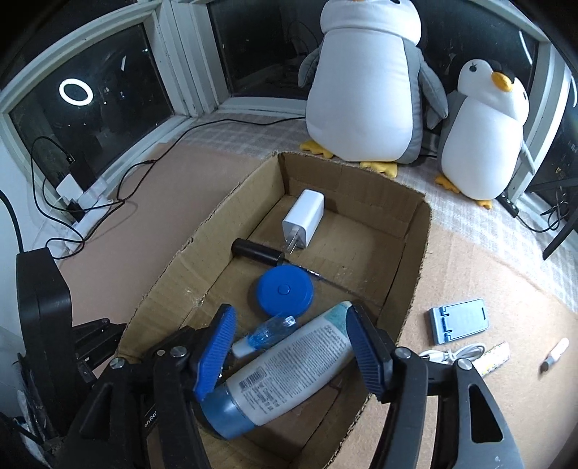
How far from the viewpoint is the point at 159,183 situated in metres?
0.329

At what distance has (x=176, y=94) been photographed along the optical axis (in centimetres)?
40.3

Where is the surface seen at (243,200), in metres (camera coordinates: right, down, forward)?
(-0.045, -0.049, 0.210)

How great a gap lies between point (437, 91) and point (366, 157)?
144 mm

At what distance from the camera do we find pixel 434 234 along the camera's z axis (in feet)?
0.729

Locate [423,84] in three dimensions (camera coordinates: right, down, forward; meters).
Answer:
(0.167, -0.207, 0.182)

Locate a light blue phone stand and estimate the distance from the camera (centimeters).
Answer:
[459,319], 16.5 centimeters

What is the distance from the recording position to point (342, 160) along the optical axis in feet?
0.997

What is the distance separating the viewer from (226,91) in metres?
0.450

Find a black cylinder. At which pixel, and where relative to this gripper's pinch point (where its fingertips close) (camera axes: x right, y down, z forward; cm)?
[255, 251], offset (-3.5, -3.6, 8.4)

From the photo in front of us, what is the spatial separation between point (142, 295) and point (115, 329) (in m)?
0.086

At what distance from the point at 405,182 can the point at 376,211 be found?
107 mm

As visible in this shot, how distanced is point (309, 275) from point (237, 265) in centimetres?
7.4

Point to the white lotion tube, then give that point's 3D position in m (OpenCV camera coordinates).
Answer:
(289, 375), at (-0.001, 0.086, 0.136)

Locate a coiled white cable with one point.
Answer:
[452, 356]

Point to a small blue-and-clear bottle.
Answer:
[267, 334]

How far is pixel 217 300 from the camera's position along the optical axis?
0.204 m

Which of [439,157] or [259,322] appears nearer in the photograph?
[259,322]

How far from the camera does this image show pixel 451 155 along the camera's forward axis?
0.221m

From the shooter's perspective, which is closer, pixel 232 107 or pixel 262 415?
pixel 262 415

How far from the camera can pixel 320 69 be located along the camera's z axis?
22.1 centimetres

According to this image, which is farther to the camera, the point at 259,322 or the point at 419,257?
the point at 259,322

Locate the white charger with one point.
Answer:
[303, 220]
